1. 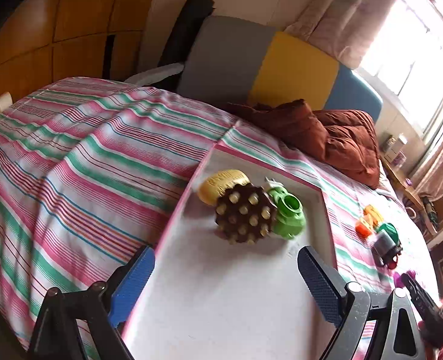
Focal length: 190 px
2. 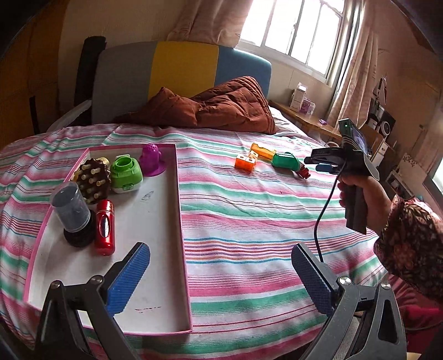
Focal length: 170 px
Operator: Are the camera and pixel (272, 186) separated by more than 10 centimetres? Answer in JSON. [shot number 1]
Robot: {"estimate": true}
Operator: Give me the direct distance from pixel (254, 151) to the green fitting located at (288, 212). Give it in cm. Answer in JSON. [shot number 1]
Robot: {"estimate_cm": 17.6}
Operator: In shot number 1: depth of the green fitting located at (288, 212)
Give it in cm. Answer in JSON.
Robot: {"estimate_cm": 19.2}
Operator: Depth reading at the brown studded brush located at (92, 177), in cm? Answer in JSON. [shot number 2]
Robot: {"estimate_cm": 18.0}
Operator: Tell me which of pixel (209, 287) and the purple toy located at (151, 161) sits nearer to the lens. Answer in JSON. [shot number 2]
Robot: {"estimate": "pixel (209, 287)"}
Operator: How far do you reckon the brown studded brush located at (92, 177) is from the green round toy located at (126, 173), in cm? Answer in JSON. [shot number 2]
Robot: {"estimate_cm": 5.0}
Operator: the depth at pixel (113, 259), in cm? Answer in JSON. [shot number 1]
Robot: {"estimate_cm": 14.3}
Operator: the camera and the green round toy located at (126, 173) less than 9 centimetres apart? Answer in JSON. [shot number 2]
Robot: {"estimate": false}
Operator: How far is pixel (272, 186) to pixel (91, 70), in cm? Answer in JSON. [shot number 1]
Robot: {"estimate_cm": 110.9}
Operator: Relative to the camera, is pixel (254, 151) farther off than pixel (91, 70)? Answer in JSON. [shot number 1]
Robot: {"estimate": false}
